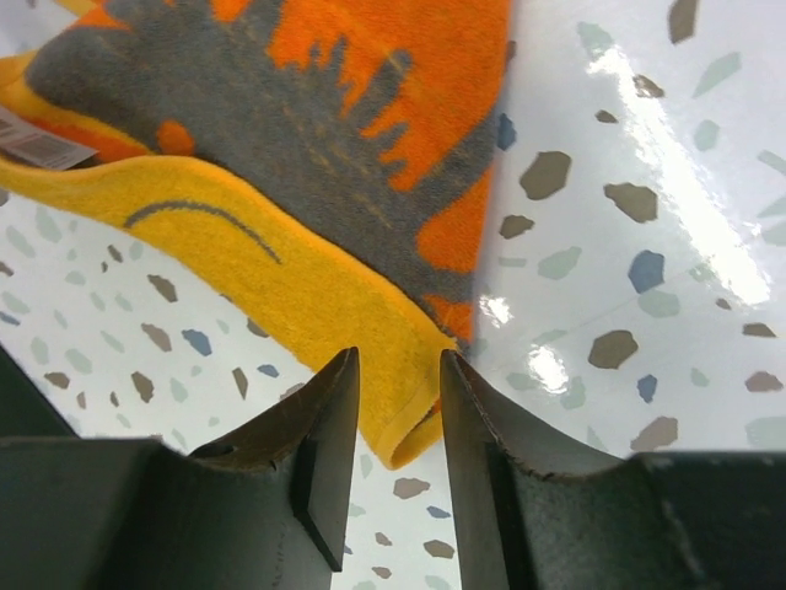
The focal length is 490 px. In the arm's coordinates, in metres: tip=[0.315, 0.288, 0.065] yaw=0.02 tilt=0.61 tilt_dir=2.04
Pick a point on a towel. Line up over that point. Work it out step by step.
Towel: at (296, 146)
Going straight down, the gripper lands at: (427, 319)
Error right in the picture ≈ -0.051 m
Error up in the picture ≈ 0.061 m
Picture right, in the arm's axes = (cos(yaw), sin(yaw)) = (cos(0.02), sin(0.02)) = (1.000, 0.020)
Picture up, in the arm's axes = (-sin(yaw), cos(yaw)) = (-0.020, 1.000)
Move = error right × picture right + error up × picture up = -0.051 × (1.000, 0.020) + 0.061 × (-0.020, 1.000) = (-0.052, 0.060) m
New position = tip + move = (0.315, 0.288) + (-0.052, 0.060) = (0.263, 0.348) m
Distance to move = √((-0.052)² + 0.060²) = 0.079 m
Lined up already (within 0.02 m)? 0.079 ≥ 0.02, so no
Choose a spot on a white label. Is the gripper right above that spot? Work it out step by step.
White label: at (44, 150)
Going straight down, the gripper lands at: (427, 319)
Error right in the picture ≈ -0.155 m
Error up in the picture ≈ 0.060 m
Picture right, in the arm's axes = (cos(yaw), sin(yaw)) = (cos(0.02), sin(0.02)) = (1.000, 0.020)
Picture up, in the arm's axes = (-sin(yaw), cos(yaw)) = (-0.020, 1.000)
Move = error right × picture right + error up × picture up = -0.155 × (1.000, 0.020) + 0.060 × (-0.020, 1.000) = (-0.156, 0.057) m
New position = tip + move = (0.315, 0.288) + (-0.156, 0.057) = (0.159, 0.345) m
Distance to move = √((-0.156)² + 0.057²) = 0.166 m
Lined up (within 0.02 m)? 0.166 ≥ 0.02, so no
